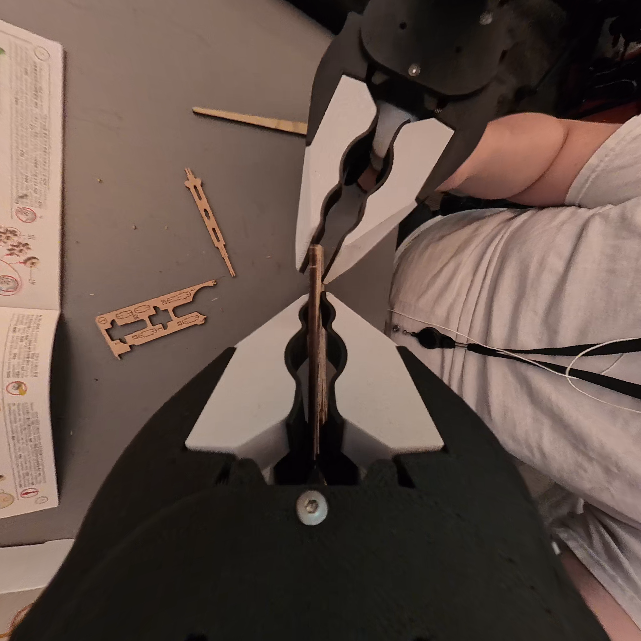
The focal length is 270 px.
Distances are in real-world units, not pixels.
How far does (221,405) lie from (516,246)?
39.0 cm

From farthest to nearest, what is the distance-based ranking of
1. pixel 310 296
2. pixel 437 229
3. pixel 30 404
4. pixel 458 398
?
pixel 437 229 > pixel 30 404 > pixel 310 296 > pixel 458 398

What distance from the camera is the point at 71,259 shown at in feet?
0.58

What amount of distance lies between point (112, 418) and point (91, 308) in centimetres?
8.5

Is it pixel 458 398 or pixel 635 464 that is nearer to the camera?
pixel 458 398

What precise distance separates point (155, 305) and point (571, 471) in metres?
0.45

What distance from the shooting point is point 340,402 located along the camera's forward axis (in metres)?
0.07

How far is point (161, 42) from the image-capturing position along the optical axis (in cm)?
17.3

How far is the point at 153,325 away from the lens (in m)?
0.20

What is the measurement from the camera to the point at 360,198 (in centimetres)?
26.7

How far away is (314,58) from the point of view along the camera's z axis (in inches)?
8.62

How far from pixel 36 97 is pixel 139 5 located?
84mm

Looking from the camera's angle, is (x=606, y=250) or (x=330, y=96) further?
(x=606, y=250)

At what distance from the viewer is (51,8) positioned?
0.15m

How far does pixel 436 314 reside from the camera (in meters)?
0.38

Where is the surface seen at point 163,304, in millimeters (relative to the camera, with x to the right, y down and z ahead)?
(-118, -12, 203)

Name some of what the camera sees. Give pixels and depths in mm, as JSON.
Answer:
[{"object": "grey desk", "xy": [145, 104], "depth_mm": 177}]

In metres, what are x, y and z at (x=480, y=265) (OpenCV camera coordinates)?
(0.210, -0.072, 0.353)
